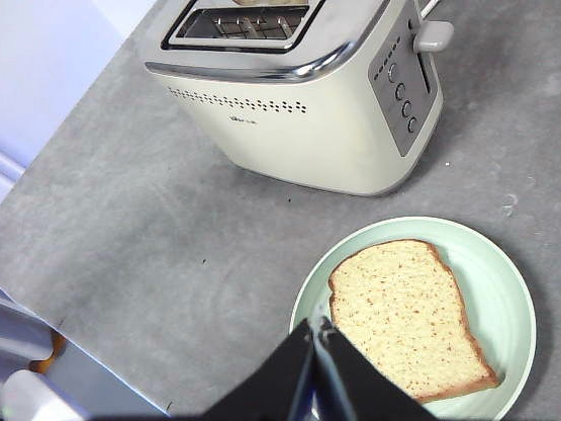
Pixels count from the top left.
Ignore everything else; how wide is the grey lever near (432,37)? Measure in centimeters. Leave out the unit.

2.9

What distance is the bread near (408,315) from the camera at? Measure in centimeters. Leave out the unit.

38.0

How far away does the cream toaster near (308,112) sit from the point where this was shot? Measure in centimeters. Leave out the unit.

36.4

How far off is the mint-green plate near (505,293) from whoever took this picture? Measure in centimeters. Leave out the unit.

36.8

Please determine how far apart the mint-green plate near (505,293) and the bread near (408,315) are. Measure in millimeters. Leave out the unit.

79

